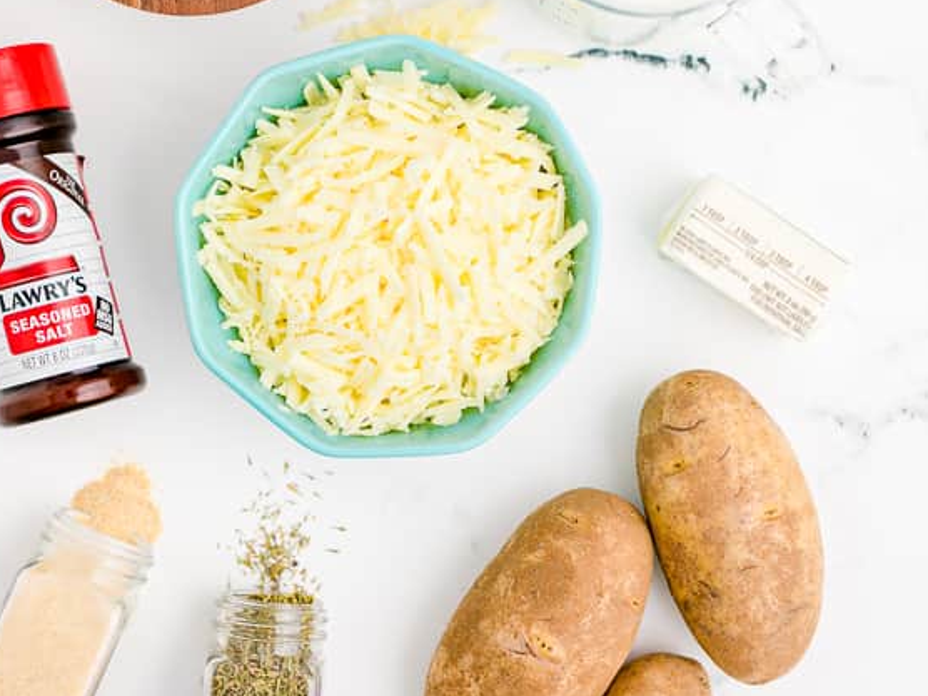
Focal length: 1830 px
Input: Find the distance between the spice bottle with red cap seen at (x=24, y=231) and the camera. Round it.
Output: approximately 66 cm
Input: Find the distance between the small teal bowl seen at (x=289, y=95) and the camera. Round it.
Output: approximately 68 cm
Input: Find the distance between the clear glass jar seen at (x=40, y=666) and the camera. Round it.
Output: approximately 70 cm
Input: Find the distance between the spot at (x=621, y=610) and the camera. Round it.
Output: approximately 68 cm
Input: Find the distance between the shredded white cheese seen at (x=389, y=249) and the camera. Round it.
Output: approximately 66 cm
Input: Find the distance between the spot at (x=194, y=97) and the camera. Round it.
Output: approximately 72 cm
